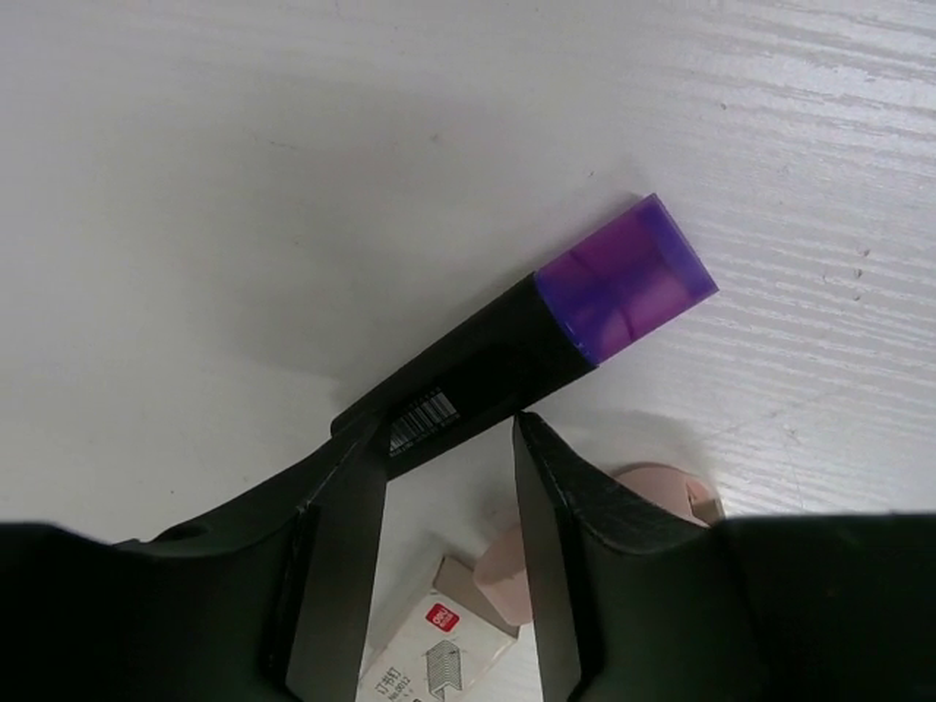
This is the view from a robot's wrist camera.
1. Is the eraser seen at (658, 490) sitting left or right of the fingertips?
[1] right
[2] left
1
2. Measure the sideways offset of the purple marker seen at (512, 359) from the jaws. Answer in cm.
1.5 cm right
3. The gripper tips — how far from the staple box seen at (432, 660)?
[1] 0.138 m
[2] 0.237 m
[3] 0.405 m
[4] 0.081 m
4
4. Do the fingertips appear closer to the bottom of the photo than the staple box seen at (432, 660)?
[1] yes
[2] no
2
